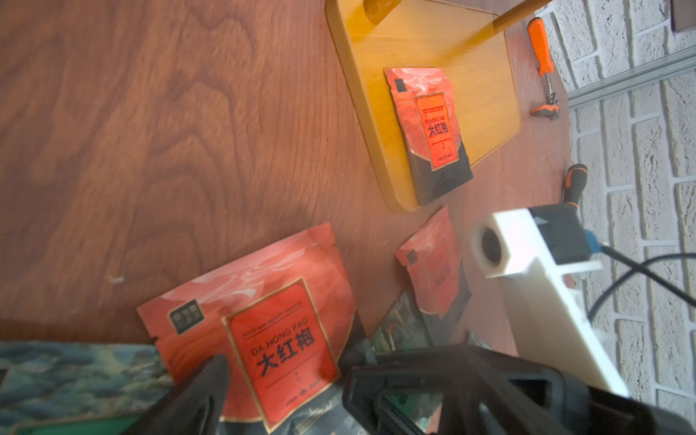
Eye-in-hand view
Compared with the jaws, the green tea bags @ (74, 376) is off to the left.
